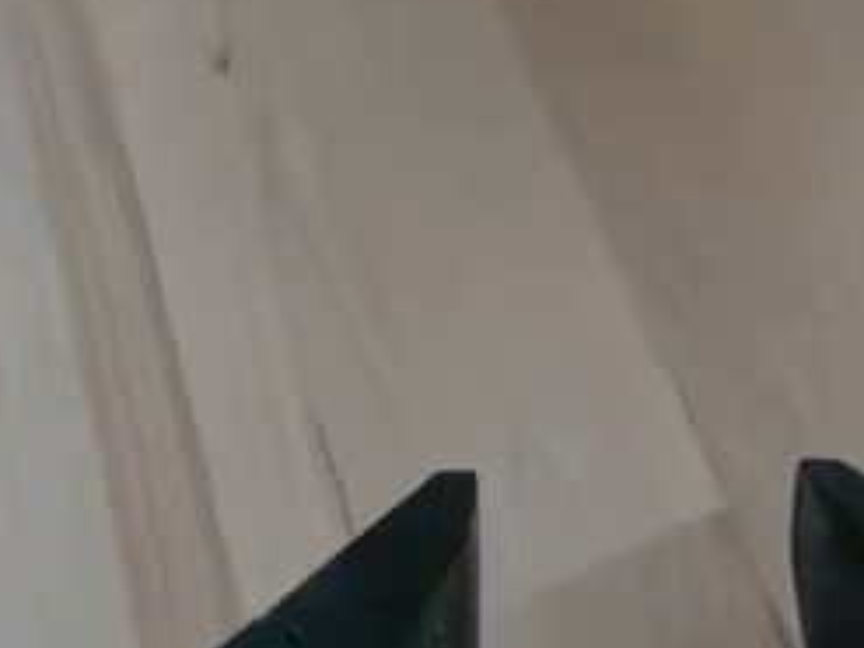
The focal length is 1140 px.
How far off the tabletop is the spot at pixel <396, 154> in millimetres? 0 millimeters.
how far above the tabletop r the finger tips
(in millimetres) 88 millimeters.
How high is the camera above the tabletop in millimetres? 195 millimeters.
